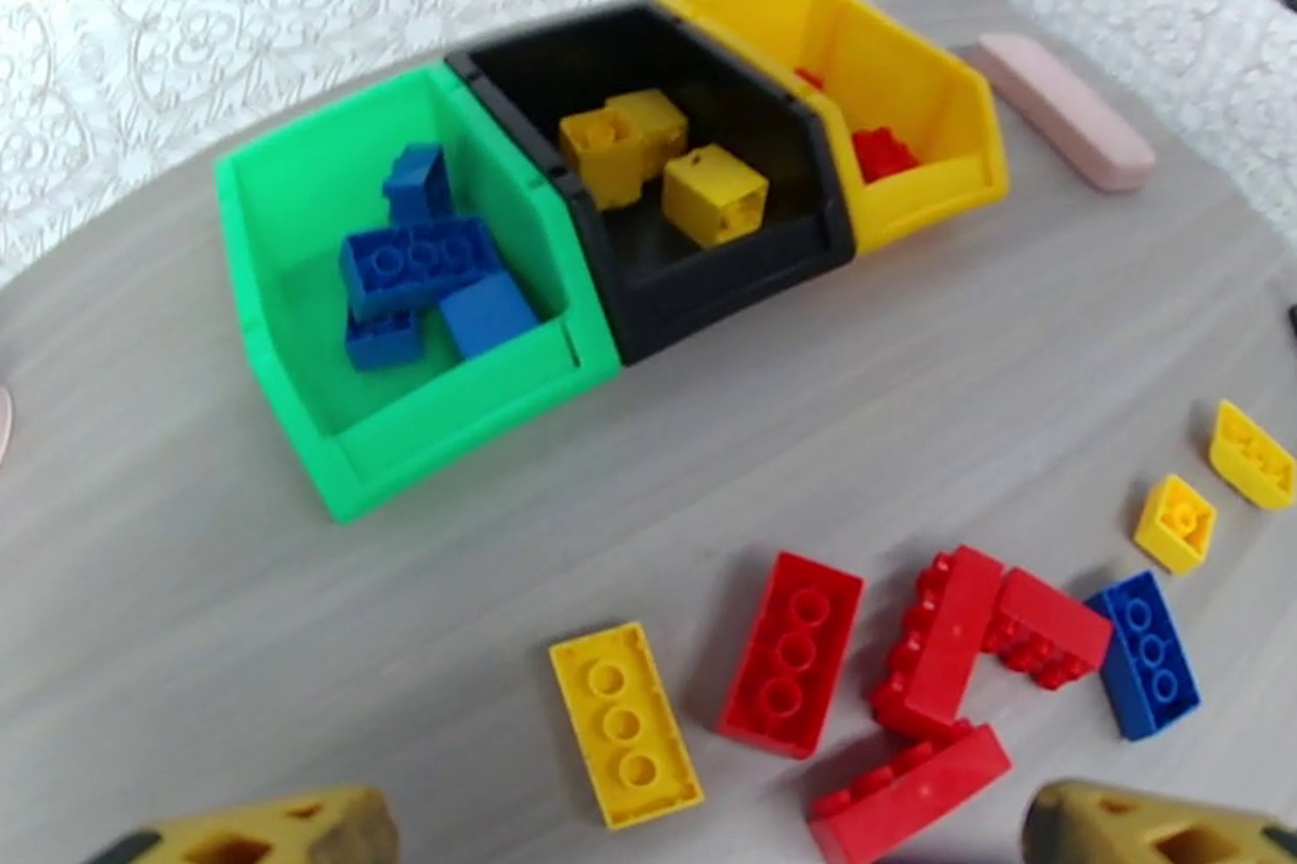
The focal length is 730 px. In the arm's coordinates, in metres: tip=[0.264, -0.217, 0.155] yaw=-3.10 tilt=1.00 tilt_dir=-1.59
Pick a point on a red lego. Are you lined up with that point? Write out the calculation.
Red lego: pixel (882, 152)
Spot straight below the gripper: (660, 853)
Gap right in the picture: about 0.112 m
Gap up in the picture: about 0.332 m
Picture right, in the arm's axes = (cos(yaw), sin(yaw)) = (cos(-3.10), sin(-3.10)) = (-0.999, -0.042)
Picture up, in the arm's axes = (-sin(yaw), cos(yaw)) = (0.042, -0.999)
Move = gap right * picture right + gap up * picture up = 0.112 * (-0.999, -0.042) + 0.332 * (0.042, -0.999) = (-0.098, -0.336) m
Target = tip + move = (0.264, -0.217) + (-0.098, -0.336) = (0.166, -0.553) m
Length of the move = sqrt((-0.098)^2 + (-0.336)^2) = 0.350 m
Lined up (within 0.02 m)? 0.350 >= 0.02, so no
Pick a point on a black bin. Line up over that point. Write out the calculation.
Black bin: pixel (731, 277)
Spot straight below the gripper: (660, 853)
Gap right in the picture: about 0.023 m
Gap up in the picture: about 0.208 m
Picture right, in the arm's axes = (cos(yaw), sin(yaw)) = (cos(-3.10), sin(-3.10)) = (-0.999, -0.042)
Picture up, in the arm's axes = (-sin(yaw), cos(yaw)) = (0.042, -0.999)
Move = gap right * picture right + gap up * picture up = 0.023 * (-0.999, -0.042) + 0.208 * (0.042, -0.999) = (-0.014, -0.209) m
Target = tip + move = (0.264, -0.217) + (-0.014, -0.209) = (0.250, -0.426) m
Length of the move = sqrt((-0.014)^2 + (-0.209)^2) = 0.209 m
Lined up before moving (within 0.02 m)? 0.209 >= 0.02, so no
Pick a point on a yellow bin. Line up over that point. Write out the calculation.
Yellow bin: pixel (939, 120)
Spot straight below the gripper: (660, 853)
Gap right in the picture: about 0.143 m
Gap up in the picture: about 0.345 m
Picture right, in the arm's axes = (cos(yaw), sin(yaw)) = (cos(-3.10), sin(-3.10)) = (-0.999, -0.042)
Picture up, in the arm's axes = (-sin(yaw), cos(yaw)) = (0.042, -0.999)
Move = gap right * picture right + gap up * picture up = 0.143 * (-0.999, -0.042) + 0.345 * (0.042, -0.999) = (-0.128, -0.351) m
Target = tip + move = (0.264, -0.217) + (-0.128, -0.351) = (0.136, -0.568) m
Length of the move = sqrt((-0.128)^2 + (-0.351)^2) = 0.374 m
Lined up before moving (within 0.02 m)? 0.374 >= 0.02, so no
